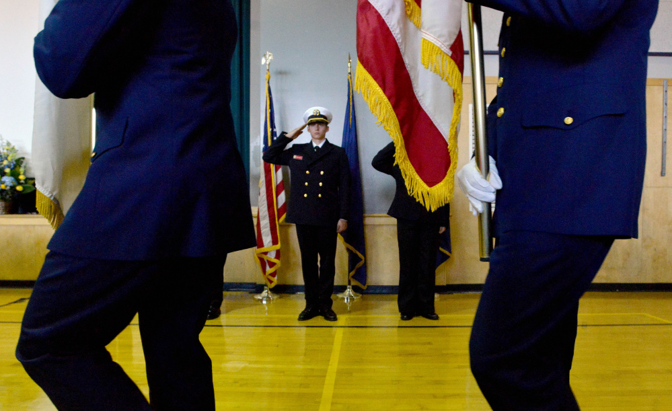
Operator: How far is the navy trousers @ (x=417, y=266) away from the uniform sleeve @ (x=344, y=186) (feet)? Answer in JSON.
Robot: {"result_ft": 2.7}
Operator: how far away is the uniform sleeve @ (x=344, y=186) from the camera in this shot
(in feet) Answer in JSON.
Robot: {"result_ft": 14.4}
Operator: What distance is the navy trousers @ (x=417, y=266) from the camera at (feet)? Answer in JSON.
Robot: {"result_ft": 14.0}
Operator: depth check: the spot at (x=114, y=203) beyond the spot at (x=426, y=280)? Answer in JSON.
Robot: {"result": false}
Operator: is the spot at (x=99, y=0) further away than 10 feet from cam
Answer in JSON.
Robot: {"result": false}
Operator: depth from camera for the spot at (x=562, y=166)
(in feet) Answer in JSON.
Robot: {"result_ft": 5.6}
